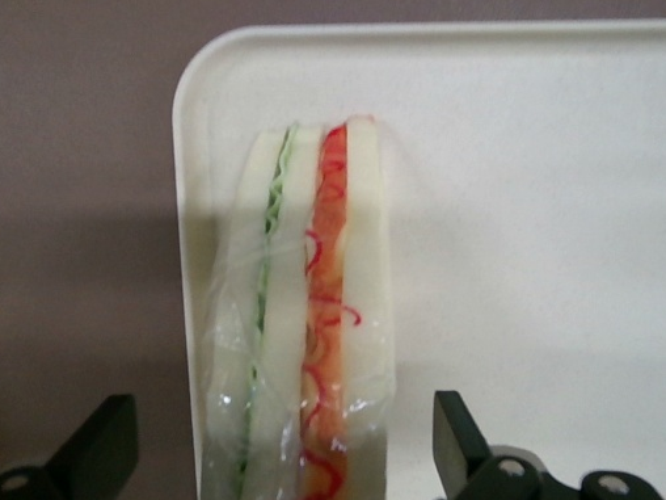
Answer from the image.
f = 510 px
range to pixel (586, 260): 209 mm
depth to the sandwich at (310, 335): 152 mm
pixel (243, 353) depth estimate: 153 mm
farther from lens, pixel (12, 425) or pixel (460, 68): pixel (12, 425)
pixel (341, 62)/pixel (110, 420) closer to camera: pixel (110, 420)
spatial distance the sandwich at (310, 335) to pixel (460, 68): 123 mm
